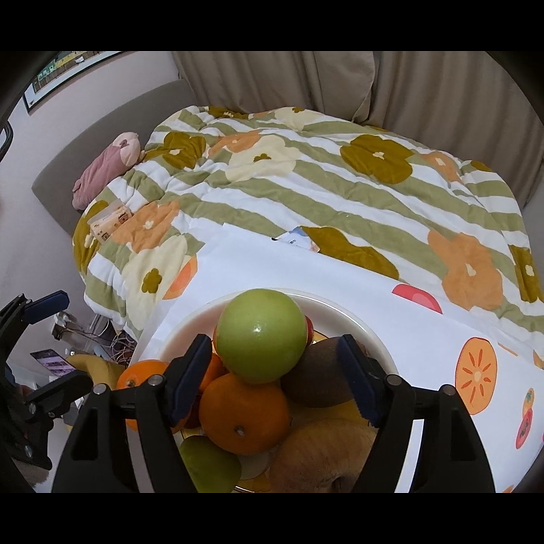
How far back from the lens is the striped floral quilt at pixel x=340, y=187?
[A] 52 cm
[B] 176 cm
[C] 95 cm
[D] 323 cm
[A] 52 cm
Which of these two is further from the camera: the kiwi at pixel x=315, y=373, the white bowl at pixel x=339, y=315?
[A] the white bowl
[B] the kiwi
[A] the white bowl
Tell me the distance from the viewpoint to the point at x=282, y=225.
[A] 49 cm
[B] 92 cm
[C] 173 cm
[A] 49 cm
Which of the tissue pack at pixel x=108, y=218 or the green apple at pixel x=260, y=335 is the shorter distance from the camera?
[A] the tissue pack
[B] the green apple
[B] the green apple
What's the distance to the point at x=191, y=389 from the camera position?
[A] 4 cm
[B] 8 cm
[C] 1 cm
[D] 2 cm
[B] 8 cm
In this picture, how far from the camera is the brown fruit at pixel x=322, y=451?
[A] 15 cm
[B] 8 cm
[B] 8 cm
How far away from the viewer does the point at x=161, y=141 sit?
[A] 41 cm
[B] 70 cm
[B] 70 cm
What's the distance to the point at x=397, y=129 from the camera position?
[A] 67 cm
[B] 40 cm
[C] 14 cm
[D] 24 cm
[A] 67 cm
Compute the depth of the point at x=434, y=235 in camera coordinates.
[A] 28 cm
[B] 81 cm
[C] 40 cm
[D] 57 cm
[C] 40 cm
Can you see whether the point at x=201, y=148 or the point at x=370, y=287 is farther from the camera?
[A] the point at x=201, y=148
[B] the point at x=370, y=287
[A] the point at x=201, y=148
